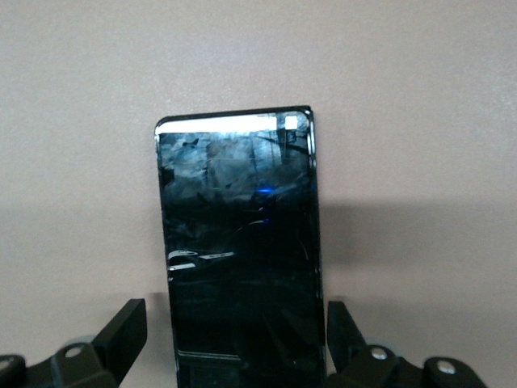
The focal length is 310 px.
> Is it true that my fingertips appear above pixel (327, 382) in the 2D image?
yes
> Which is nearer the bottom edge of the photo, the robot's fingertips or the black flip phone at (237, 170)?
the robot's fingertips
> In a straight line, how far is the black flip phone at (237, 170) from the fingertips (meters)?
approximately 0.075 m
